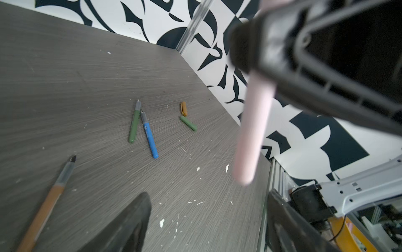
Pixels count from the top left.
the stubby orange-brown cap near (x=183, y=109) offset left or right of the fingertips:
2.7 inches left
lateral correction for the blue pen near (x=149, y=139):
Left
the green cap near (x=188, y=124) fingertip range:
13.4 inches
the orange-brown pen near (x=52, y=201) along-axis offset from fingertips:
1.8 inches
the stubby orange-brown cap near (x=183, y=109) camera depth:
18.1 inches
shift to point the gripper at the orange-brown pen near (x=52, y=201):
7.1 inches left, 2.6 inches down
end effector lateral offset to the green pen near (x=134, y=125):
6.0 inches left
the blue pen near (x=149, y=139) forward separation from the fingertips along the tool axis:
7.5 inches
